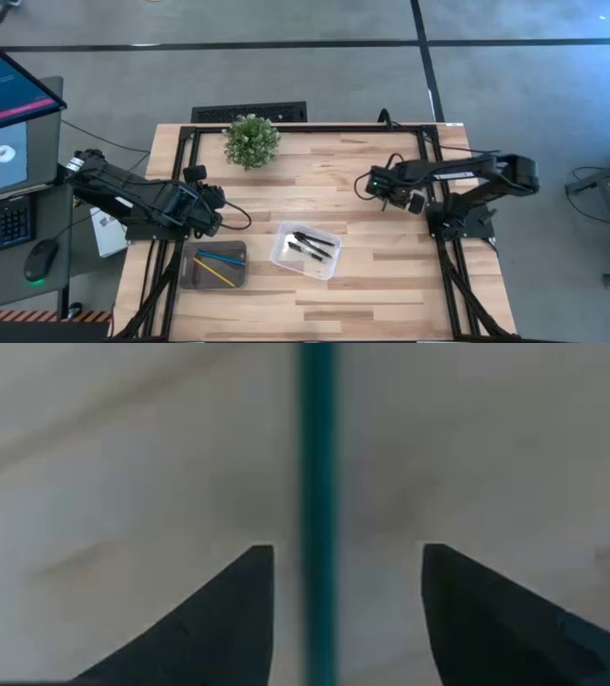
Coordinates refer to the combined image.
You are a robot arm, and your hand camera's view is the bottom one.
wrist-cam fingertip alignment to the thin dark-green pencil at column 314, row 414 (cm; use signs: + is right and up): -0.6, 2.6
TCP to the thin dark-green pencil at column 314, row 414 along tool axis (cm): 1.3
